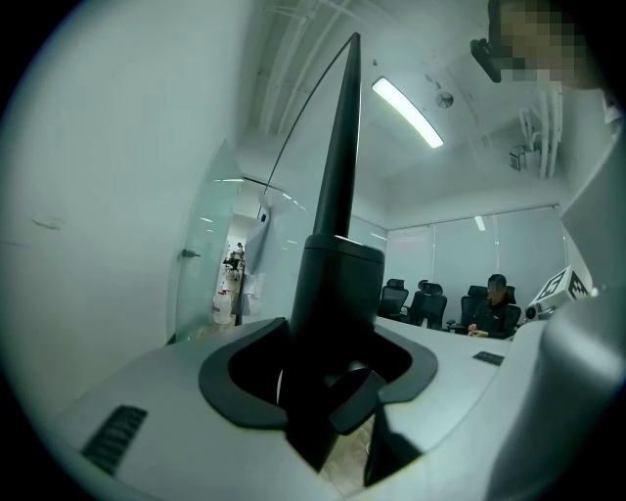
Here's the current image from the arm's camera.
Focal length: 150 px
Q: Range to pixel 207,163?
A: 1.23 m
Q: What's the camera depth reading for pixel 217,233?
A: 1.80 m
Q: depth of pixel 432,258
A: 2.42 m
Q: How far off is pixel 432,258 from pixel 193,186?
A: 3.78 m
